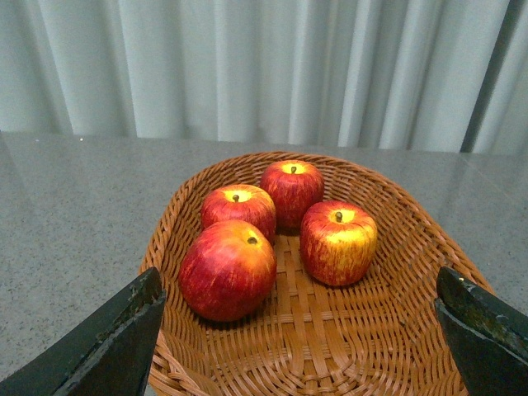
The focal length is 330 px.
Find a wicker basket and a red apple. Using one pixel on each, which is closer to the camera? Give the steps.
Wicker basket: pixel (367, 337), depth ≈ 25.1 cm
Red apple: pixel (246, 202), depth ≈ 29.6 cm
Depths: 25.1 < 29.6
Closer: wicker basket
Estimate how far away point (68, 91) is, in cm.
62.5
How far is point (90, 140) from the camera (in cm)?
64.7
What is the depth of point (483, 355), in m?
0.077
